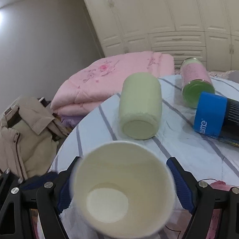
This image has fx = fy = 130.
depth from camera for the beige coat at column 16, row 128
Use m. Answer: 0.538 m.
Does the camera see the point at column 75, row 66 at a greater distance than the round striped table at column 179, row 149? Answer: Yes.
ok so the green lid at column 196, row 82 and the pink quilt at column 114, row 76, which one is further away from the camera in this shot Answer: The pink quilt.
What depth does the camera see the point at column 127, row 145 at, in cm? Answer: 9.8 cm.
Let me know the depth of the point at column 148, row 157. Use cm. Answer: 9.6 cm.
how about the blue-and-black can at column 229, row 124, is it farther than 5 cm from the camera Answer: Yes.
